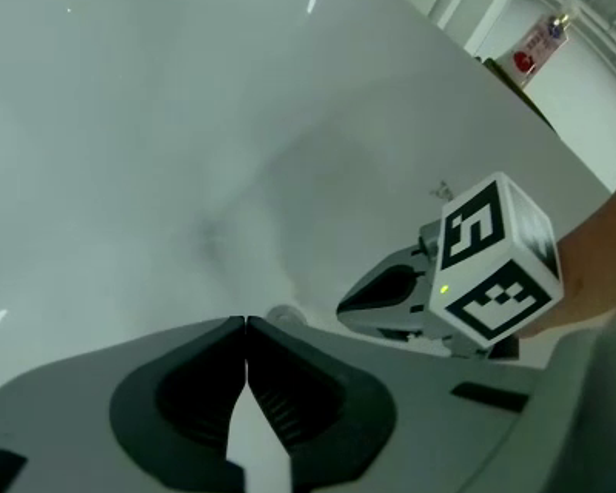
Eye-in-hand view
dist pixel (157,99) to pixel (384,153)?
A) 2288 mm
B) 611 mm
C) 1183 mm
D) 316 mm
D)

Depth reading at pixel (157,99)?
A) 202 mm
B) 395 mm
A)

Relative to the camera, is pixel (399,210) nearer than pixel (322,148)?
A) Yes
B) No
B)

I'm trying to figure out if pixel (256,122) or pixel (384,153) is closer to the camera. Which?
A) pixel (384,153)
B) pixel (256,122)
B)

farther from camera: pixel (253,107) or pixel (448,150)?
A) pixel (253,107)
B) pixel (448,150)
B)

what is distance between pixel (253,107) and pixel (256,122)
A) 39 mm
B) 21 mm
B)

